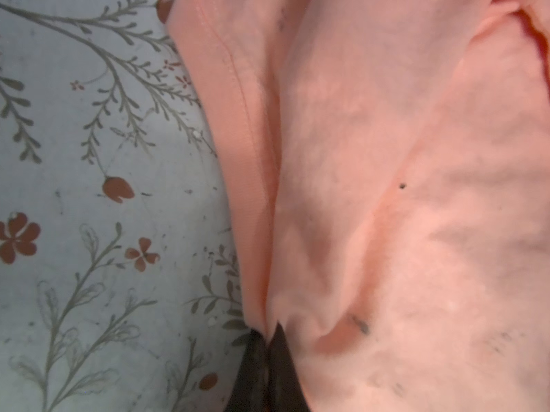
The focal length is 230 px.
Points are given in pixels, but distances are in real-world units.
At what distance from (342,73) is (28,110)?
0.122 meters

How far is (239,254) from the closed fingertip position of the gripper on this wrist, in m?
0.033

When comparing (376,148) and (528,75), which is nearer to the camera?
(376,148)

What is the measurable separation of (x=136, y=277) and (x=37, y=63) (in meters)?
0.088

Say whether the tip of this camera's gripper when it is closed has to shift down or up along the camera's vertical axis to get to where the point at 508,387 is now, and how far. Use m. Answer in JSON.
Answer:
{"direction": "down", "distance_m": 0.021}

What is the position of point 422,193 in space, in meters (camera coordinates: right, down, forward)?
(0.060, -0.005, 0.097)

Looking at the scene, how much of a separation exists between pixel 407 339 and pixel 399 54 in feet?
0.348

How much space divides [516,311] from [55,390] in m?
0.190

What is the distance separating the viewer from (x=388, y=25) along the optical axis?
0.093m

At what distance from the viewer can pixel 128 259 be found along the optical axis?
9.0 centimetres

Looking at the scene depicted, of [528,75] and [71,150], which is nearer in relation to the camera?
[71,150]

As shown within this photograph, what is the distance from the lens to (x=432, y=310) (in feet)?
0.320

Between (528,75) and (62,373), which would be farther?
(528,75)

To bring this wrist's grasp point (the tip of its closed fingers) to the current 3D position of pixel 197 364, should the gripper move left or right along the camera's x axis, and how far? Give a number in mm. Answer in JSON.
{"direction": "left", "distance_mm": 27}

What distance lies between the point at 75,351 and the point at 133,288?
0.099 ft

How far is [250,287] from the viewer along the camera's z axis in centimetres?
9.6

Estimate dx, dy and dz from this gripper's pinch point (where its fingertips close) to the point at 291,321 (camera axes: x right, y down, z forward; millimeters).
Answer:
(11, -7, 0)

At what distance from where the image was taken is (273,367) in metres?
0.071

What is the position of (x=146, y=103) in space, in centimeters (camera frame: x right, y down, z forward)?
(-5.4, -4.0, 9.4)

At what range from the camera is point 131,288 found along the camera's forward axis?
9.0 cm

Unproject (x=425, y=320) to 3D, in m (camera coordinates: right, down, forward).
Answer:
(0.061, 0.044, 0.097)

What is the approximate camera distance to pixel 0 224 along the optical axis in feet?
0.271

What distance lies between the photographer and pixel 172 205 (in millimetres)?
94

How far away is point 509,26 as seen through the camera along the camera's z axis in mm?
109

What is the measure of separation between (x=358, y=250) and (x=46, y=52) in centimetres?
14.5
